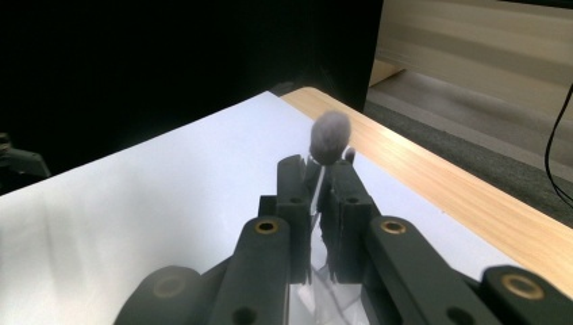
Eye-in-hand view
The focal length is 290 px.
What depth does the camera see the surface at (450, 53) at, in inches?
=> I'd estimate 50.7 in.
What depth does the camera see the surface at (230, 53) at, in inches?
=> I'd estimate 33.8 in.
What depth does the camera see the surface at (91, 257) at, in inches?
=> I'd estimate 13.2 in.
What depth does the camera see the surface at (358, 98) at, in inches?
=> I'd estimate 54.0 in.
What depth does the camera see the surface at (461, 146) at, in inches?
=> I'd estimate 54.9 in.
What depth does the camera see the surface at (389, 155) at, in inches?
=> I'd estimate 17.5 in.
